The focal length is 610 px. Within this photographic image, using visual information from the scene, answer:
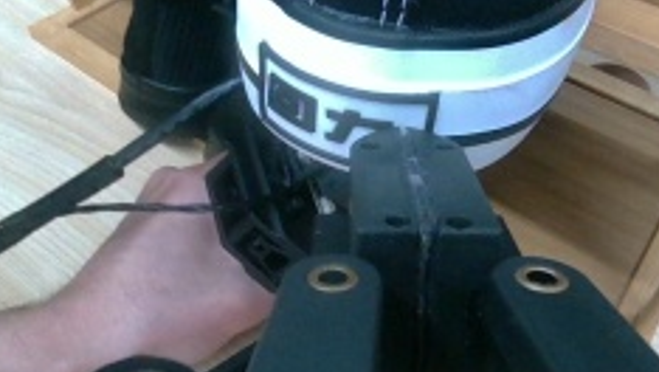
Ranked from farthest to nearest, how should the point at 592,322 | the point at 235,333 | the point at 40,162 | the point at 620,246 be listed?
1. the point at 40,162
2. the point at 620,246
3. the point at 235,333
4. the point at 592,322

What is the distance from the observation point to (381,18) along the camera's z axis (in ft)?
0.35

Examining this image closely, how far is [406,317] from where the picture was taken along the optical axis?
82mm

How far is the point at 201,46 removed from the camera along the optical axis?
0.34 m

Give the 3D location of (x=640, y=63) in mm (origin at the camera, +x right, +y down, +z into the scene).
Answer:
(89, -35, 171)

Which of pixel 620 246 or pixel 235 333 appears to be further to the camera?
pixel 620 246

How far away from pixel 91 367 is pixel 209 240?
0.07 meters

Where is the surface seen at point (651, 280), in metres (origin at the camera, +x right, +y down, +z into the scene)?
(0.172, 0.050, 0.325)

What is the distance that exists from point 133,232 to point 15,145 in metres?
0.18

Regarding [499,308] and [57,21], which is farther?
[57,21]

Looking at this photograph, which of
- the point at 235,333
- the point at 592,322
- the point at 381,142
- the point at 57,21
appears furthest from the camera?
the point at 57,21

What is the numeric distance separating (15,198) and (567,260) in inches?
12.79

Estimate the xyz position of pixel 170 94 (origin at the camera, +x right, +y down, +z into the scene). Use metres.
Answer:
(-0.093, -0.054, 0.359)

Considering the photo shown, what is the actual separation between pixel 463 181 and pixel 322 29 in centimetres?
3.9

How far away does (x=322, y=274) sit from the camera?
7.5 centimetres

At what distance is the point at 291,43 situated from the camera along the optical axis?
0.379 ft

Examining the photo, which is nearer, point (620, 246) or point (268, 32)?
point (268, 32)

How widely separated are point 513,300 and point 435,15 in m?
0.05

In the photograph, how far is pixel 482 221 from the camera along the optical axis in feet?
0.26

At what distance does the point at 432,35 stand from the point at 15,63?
434mm

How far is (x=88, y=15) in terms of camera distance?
476 mm

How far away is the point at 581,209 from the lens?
1.185 ft

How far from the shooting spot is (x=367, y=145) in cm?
10.8
